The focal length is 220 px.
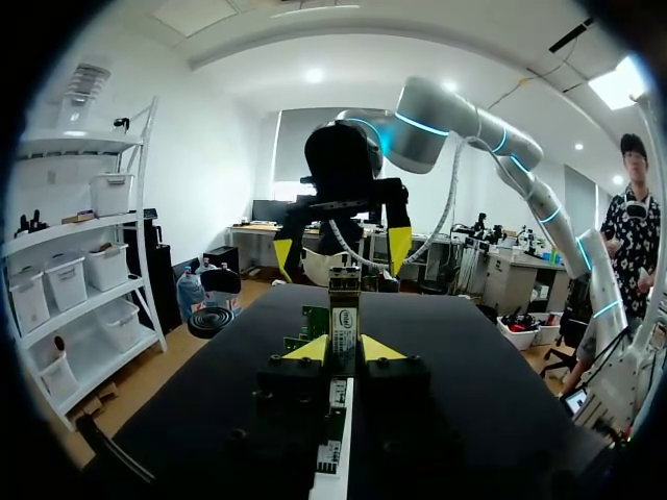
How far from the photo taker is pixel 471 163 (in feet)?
8.580

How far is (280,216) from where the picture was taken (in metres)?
3.084

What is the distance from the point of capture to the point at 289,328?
47.3 cm

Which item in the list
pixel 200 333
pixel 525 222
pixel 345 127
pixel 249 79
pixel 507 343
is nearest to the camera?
pixel 345 127

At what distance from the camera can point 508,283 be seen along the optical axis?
1529 millimetres

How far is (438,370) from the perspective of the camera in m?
0.342

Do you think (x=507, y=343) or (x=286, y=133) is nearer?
(x=507, y=343)

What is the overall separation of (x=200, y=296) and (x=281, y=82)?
2.620 metres

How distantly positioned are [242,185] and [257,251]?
1.059m

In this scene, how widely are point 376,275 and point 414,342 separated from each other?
81.14 inches

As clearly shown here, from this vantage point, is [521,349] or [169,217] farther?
[169,217]

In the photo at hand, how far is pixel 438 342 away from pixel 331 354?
42.5cm

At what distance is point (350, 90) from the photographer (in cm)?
226.3

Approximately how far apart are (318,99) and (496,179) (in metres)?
2.863

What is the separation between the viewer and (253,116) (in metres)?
2.658

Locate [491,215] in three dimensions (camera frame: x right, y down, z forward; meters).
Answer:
(2.182, -0.585, 2.671)

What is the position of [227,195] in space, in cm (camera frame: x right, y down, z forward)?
(-152.1, -78.0, 252.2)

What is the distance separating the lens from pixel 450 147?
103.81 inches

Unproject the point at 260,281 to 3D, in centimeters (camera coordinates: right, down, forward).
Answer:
(-111.5, 36.2, 277.0)

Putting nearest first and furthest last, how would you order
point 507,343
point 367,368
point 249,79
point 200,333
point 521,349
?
point 367,368 → point 507,343 → point 200,333 → point 521,349 → point 249,79

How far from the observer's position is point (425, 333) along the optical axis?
1.551ft

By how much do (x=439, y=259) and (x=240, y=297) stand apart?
99.98 inches
